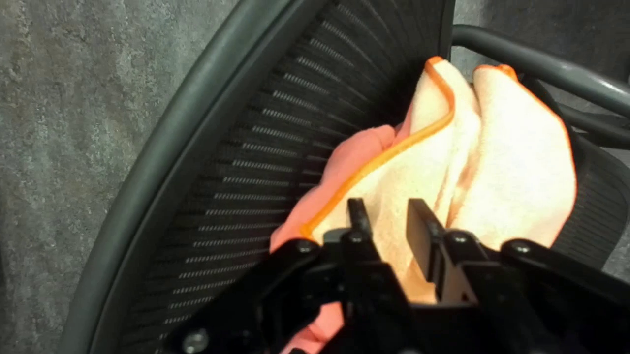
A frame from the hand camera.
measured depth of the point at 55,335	135.0 centimeters
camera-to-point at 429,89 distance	23.5 centimeters
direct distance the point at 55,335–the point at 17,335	15.8 centimeters
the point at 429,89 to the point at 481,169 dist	6.1 centimeters
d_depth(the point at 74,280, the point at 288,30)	114.8 centimeters
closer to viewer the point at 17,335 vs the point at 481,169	The point at 481,169
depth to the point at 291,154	20.5 centimeters
